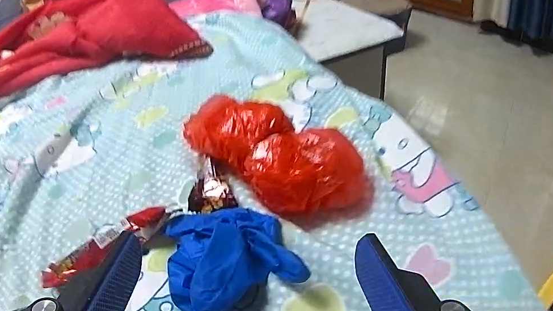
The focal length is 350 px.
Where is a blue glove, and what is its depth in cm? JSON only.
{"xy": [223, 272], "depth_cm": 16.5}
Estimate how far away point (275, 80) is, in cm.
33.7
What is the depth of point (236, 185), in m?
0.239
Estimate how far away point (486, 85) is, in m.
1.224
